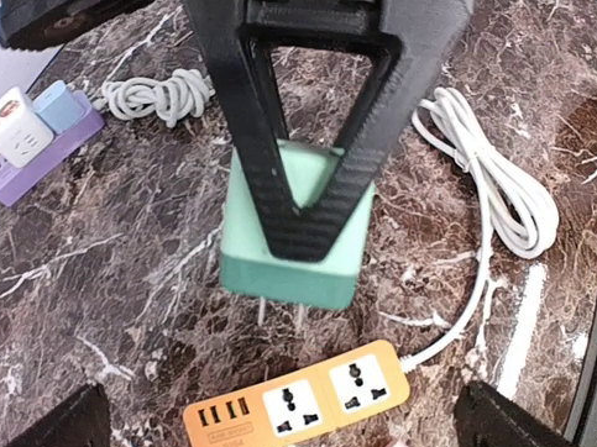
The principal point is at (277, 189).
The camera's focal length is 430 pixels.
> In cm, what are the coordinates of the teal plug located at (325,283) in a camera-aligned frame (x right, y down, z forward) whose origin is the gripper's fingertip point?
(1.1, -2.7, 2.5)
